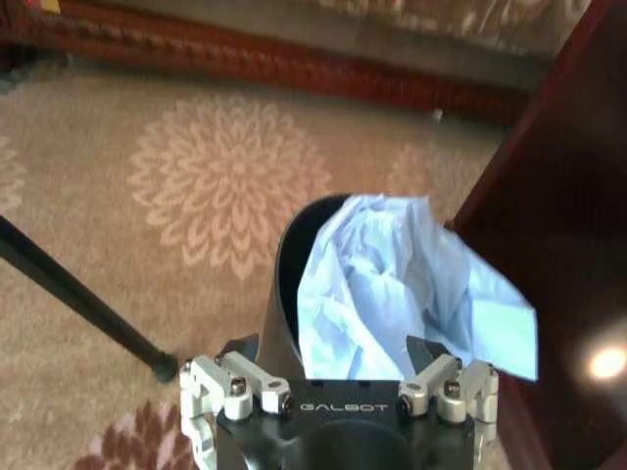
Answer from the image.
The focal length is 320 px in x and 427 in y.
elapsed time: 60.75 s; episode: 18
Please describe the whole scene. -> A robot gripper is at the bottom of the view, above a dark bin with crumpled, pale blue-white material in it. The floor is covered by a beige carpet with a flower pattern. There is a dark, shiny reddish-brown surface on the right and a black pole on the left.
how far past pixel (40, 291) is pixel (81, 200), depth-wise
[millimeters] Reply in plain English. -> Measured from the camera, pixel (81, 200) sits behind pixel (40, 291) by 98 millimeters.
Tell me how far into the scene the bag near (391, 293) sits, measured from the camera. [millimeters] Reply in plain English. -> In this image, the depth of the bag near (391, 293) is roughly 303 millimeters.
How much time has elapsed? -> The elapsed time is 60.75 s.
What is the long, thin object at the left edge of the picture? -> A black pole or leg
Which one is deeper in the image, pixel (567, 219) or pixel (124, 399)? Reply in plain English. -> Of the two, pixel (124, 399) and pixel (567, 219), the farther is pixel (567, 219).
What's the as-the-crow-flies distance from pixel (124, 399) to the bag near (391, 293)? [millimeters] Reply in plain English. -> The 3D distance between pixel (124, 399) and the bag near (391, 293) comes to 404 millimeters.
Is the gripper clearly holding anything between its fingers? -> No, the gripper's fingers are open and nothing is clearly held between them.
